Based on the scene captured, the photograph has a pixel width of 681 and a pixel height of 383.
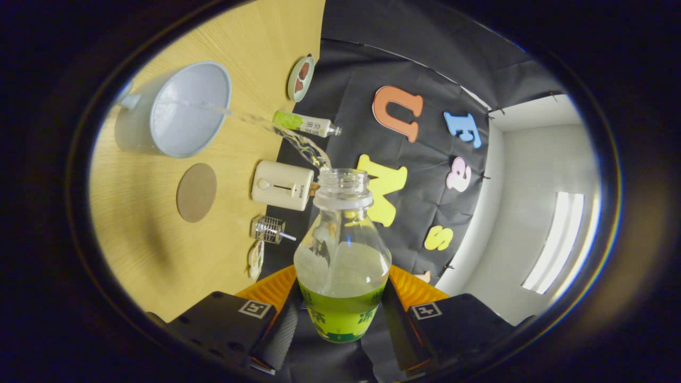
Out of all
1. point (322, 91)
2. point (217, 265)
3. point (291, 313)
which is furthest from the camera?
point (322, 91)

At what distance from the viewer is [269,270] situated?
2.531 feet

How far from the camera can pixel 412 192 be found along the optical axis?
873 mm

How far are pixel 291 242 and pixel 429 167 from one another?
2.796 feet

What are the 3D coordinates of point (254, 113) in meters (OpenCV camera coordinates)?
(-0.247, -0.254, 0.365)

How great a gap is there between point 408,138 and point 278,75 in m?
0.680

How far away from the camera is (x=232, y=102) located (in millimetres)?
236

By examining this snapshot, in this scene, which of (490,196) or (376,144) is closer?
(376,144)

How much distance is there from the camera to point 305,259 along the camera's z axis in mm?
98

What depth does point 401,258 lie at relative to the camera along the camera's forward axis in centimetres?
96.5

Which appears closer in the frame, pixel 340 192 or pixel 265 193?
pixel 340 192

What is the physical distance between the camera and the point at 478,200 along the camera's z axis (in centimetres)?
103.3

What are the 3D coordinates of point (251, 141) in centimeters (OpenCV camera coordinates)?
(-27.6, -18.0, 42.6)

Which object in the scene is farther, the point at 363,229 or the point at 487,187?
the point at 487,187

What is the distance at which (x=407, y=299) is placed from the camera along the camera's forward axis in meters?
0.080

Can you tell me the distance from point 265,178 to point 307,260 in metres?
0.412

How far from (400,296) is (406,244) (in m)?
0.970

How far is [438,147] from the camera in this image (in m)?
0.842

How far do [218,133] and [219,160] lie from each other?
0.073m

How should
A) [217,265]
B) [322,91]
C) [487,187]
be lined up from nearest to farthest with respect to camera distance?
[217,265] → [322,91] → [487,187]

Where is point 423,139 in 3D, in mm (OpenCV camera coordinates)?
(422, -347, 809)

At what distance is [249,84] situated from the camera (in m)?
0.255

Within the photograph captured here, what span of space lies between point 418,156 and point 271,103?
0.740 meters
